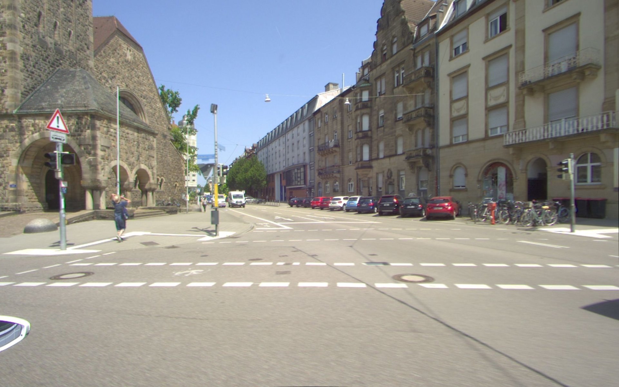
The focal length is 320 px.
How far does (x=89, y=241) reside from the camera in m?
12.5

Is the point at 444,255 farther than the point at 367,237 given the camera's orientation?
No

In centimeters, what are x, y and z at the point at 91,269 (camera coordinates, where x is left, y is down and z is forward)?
(527, 161, 762)

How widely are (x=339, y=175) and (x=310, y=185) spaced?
46.4ft

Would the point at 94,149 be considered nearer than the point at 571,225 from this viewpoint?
No

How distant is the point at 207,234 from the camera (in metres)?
15.3

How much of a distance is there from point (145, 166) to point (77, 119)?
592 centimetres

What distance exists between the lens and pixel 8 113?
20548 millimetres

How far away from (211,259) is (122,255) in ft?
10.9

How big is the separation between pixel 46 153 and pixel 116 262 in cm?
1989

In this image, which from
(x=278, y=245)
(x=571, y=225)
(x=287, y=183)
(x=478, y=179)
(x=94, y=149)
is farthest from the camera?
(x=287, y=183)

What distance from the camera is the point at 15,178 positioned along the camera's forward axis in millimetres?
20638

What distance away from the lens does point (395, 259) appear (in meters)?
8.32

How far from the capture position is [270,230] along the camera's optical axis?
1728 centimetres

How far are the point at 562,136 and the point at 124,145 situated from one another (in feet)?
93.3

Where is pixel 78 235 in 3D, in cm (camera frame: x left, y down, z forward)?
(1023, 155, 1401)

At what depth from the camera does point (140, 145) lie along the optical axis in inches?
975

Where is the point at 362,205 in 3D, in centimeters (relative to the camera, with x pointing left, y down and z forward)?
(-488, 56, 2931)

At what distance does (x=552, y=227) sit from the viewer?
15344 mm

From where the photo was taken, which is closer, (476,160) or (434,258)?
(434,258)

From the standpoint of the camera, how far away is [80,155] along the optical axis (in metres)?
20.2

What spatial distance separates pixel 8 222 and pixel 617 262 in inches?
1063

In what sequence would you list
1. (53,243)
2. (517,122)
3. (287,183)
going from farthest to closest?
(287,183) → (517,122) → (53,243)
